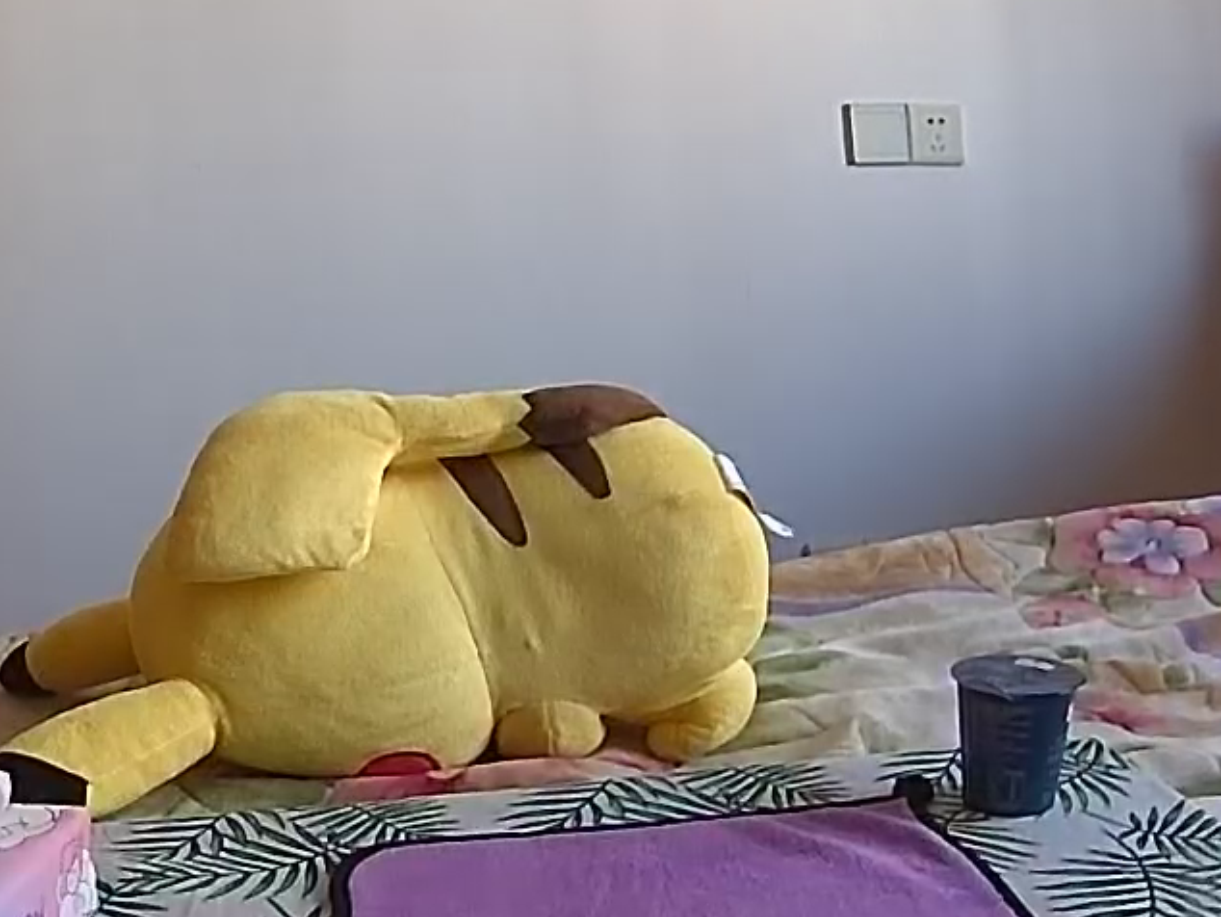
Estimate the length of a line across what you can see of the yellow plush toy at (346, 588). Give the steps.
Physical span ≈ 43.5 cm
Edge pixels: (71, 614), (765, 550)
Span in the image = sqrt((765 - 71)^2 + (614 - 550)^2) = 697 px
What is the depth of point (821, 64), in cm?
162.5
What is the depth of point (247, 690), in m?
0.75
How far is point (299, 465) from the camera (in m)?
0.76
